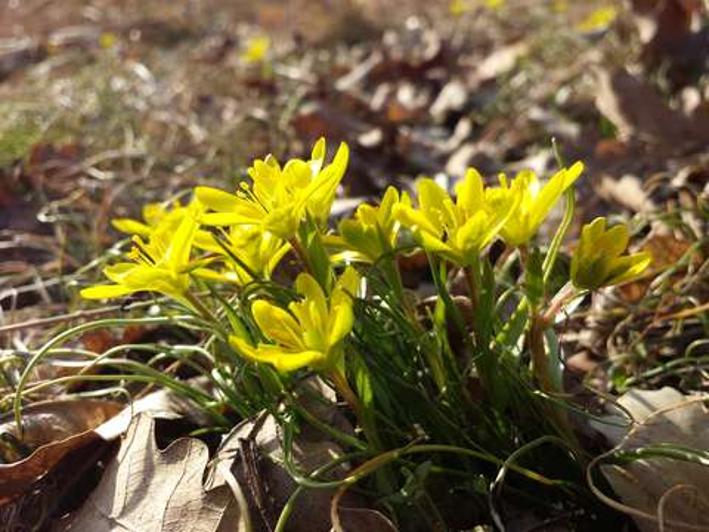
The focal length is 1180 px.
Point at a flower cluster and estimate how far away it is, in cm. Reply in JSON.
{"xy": [361, 237], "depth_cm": 21.0}
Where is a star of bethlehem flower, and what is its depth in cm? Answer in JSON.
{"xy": [279, 194], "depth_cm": 20.1}
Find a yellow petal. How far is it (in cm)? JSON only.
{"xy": [182, 243], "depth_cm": 20.3}
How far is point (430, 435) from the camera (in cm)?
22.0
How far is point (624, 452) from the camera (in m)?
0.212
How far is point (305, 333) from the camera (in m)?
0.194
